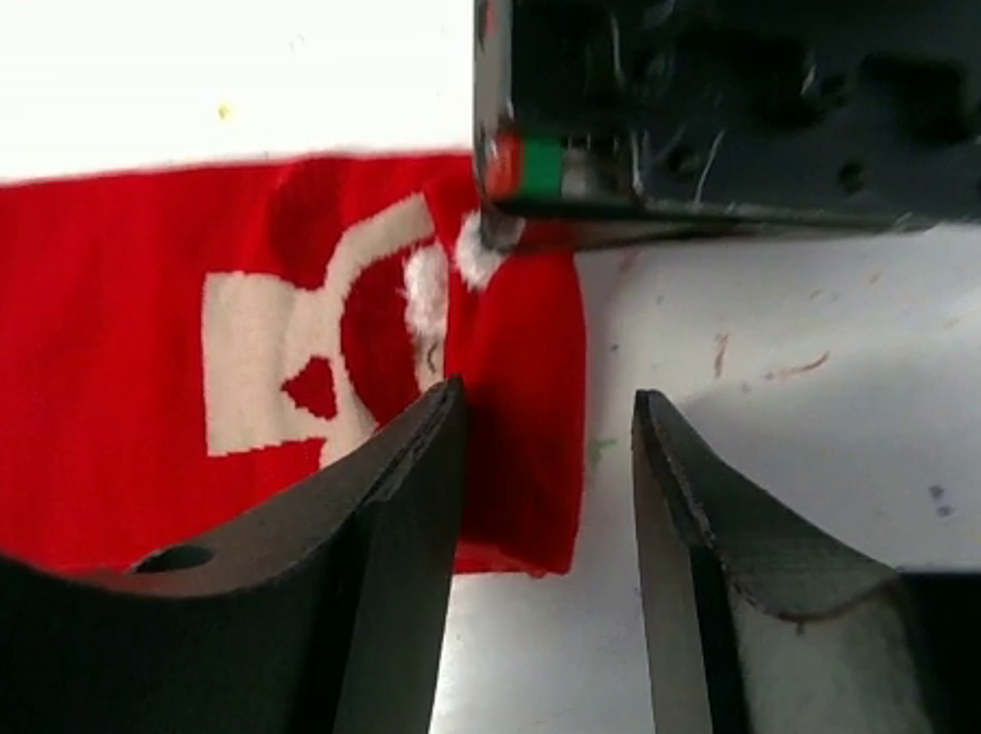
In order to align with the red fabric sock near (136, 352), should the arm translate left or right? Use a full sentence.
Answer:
The red fabric sock near (136, 352) is positioned to the gripper's left.
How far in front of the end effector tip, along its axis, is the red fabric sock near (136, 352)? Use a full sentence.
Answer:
Along where the gripper points, the separation between its tips and the red fabric sock near (136, 352) is 0.016 metres.
